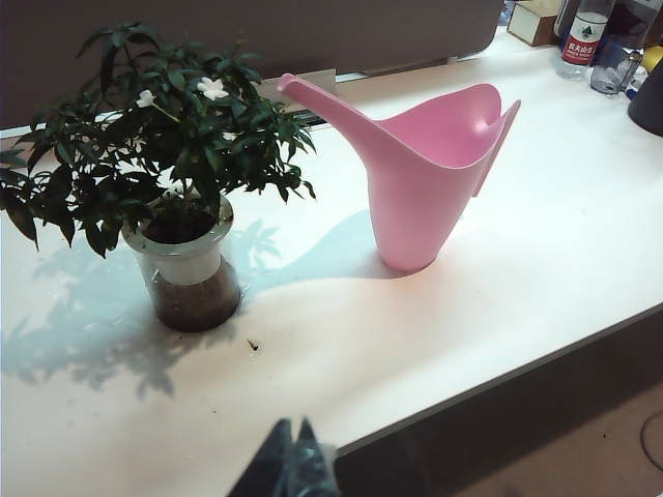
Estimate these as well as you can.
Seen from the camera, the can seen at (424,176) lies at a depth of 0.49 meters.
From the lens, the plant seen at (176,197) is about 0.49 meters away.
Out of the surface at (500,398) and the surface at (241,172), closest to the camera is the surface at (241,172).
